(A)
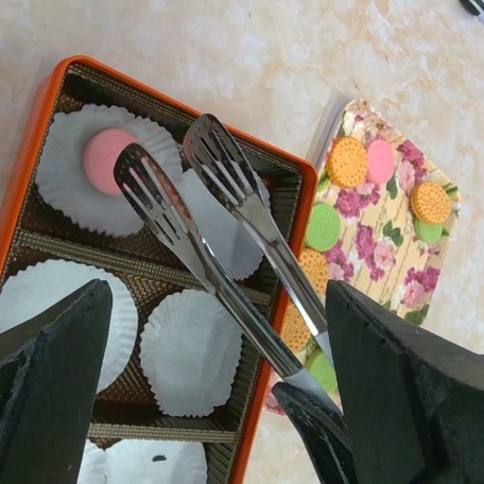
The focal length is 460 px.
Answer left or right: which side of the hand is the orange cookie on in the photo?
right
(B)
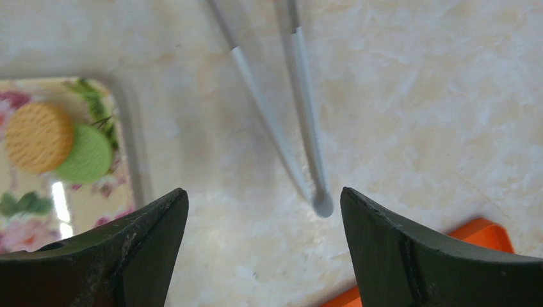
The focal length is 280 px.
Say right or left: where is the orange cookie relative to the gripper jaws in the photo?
left
